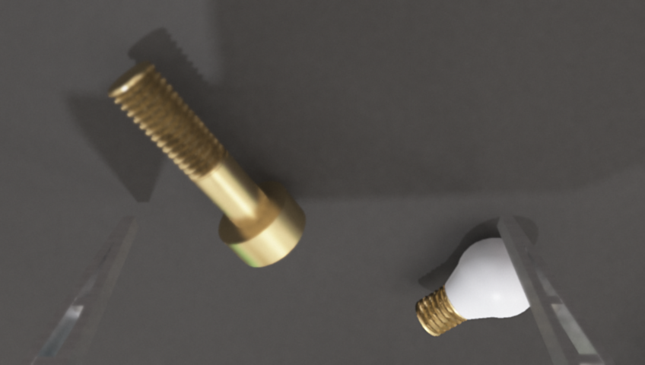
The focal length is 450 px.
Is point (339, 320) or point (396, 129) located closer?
point (396, 129)

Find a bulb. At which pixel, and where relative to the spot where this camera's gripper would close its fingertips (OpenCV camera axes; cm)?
(475, 290), offset (4.9, 2.2, 1.0)

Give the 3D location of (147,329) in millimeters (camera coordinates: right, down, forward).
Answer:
(-70, 59, 179)

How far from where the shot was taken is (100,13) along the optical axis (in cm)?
10.1

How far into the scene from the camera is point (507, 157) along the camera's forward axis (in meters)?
0.133

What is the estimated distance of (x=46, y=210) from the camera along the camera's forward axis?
0.137 metres

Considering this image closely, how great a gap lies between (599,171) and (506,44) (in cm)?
5.7

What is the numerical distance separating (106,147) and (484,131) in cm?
10.5

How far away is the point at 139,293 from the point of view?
6.47 inches

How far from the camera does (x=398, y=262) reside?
16.1cm

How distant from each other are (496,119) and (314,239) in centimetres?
6.8

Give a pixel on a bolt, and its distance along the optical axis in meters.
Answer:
(213, 169), 0.110 meters

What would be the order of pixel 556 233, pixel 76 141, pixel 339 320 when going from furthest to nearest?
pixel 339 320
pixel 556 233
pixel 76 141

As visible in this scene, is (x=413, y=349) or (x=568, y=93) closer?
(x=568, y=93)

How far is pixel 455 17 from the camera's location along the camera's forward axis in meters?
0.106

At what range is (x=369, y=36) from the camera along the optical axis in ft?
0.353

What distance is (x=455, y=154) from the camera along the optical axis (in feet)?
0.430

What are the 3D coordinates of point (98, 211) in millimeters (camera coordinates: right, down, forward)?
(-69, 9, 138)

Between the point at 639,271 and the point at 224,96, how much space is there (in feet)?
0.544
